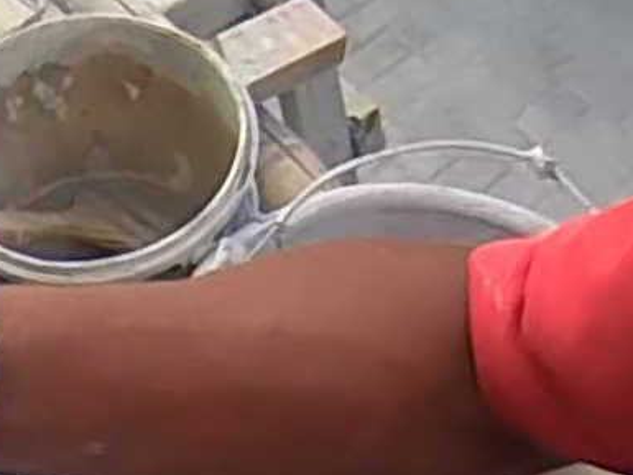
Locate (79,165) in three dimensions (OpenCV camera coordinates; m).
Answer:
(-0.155, -0.047, 0.790)

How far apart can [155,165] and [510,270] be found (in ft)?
1.495

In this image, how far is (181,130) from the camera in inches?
31.29

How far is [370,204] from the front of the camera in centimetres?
66.7

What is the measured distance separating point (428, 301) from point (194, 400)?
89mm

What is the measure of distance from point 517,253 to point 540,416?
0.051 m

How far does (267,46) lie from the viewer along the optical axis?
0.893m

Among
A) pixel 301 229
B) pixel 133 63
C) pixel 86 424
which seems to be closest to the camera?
pixel 86 424

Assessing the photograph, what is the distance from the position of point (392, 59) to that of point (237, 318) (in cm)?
247.3

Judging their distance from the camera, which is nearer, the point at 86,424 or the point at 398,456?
the point at 86,424

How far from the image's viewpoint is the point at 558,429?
0.374 m

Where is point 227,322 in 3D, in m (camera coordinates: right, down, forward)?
(-0.025, 0.024, 0.345)

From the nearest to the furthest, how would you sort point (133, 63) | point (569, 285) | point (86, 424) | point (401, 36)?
1. point (86, 424)
2. point (569, 285)
3. point (133, 63)
4. point (401, 36)

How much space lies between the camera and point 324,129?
4.069 feet

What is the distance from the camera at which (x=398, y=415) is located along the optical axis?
379 millimetres

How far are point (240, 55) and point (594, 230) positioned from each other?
0.558m

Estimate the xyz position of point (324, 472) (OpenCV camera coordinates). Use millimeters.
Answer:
(2, 72, 378)

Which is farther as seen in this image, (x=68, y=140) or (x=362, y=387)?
(x=68, y=140)

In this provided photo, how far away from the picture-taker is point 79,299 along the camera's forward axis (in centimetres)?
32.3

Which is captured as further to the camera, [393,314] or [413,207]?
[413,207]

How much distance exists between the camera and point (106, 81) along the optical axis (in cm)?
74.5

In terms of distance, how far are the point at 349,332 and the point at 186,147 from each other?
46.0 cm

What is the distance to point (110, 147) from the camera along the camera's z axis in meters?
0.788
